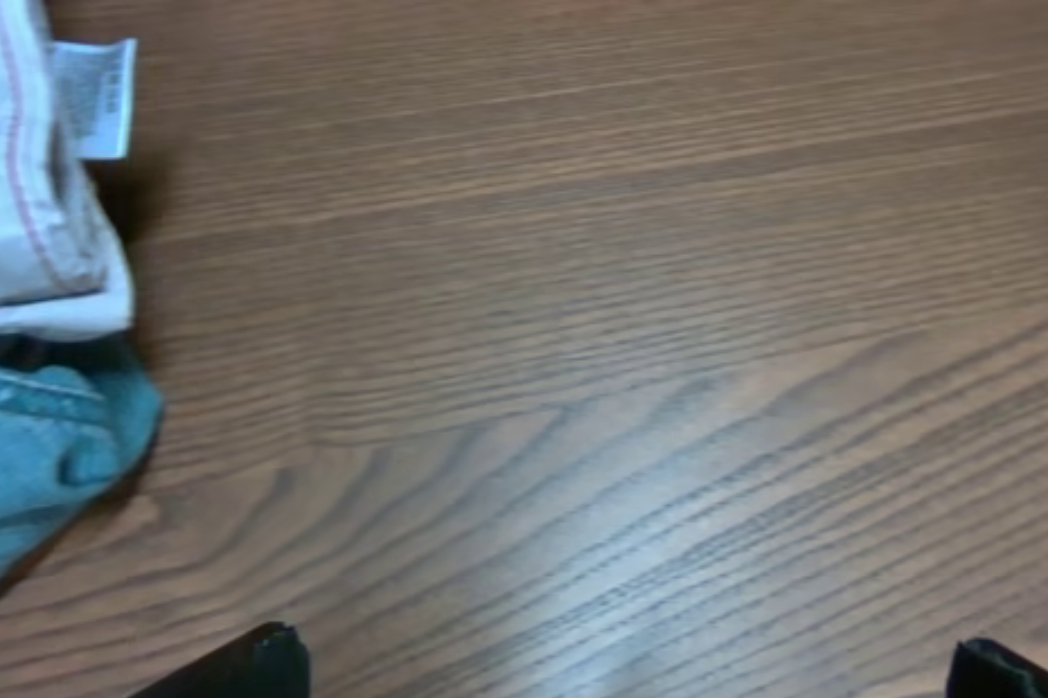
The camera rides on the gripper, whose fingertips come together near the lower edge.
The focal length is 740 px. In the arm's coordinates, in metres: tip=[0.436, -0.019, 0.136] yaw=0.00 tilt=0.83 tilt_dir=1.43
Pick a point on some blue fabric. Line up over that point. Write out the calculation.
Blue fabric: at (28, 437)
Going straight down, the gripper lands at: (555, 674)
Offset right in the image ≈ -0.137 m
Offset up in the image ≈ 0.052 m
Image right, in the arm's axes = (cos(yaw), sin(yaw)) = (cos(0.00), sin(0.00)) = (1.000, 0.000)
Image up, in the arm's axes = (-sin(yaw), cos(yaw)) = (0.000, 1.000)
Move = offset right × image right + offset up × image up = -0.137 × (1.000, 0.000) + 0.052 × (0.000, 1.000) = (-0.137, 0.052) m
Goal = tip + move = (0.436, -0.019) + (-0.137, 0.052) = (0.299, 0.033) m
Distance to move = √((-0.137)² + 0.052²) = 0.147 m
Lined up to begin with (within 0.02 m)? 0.147 ≥ 0.02, so no
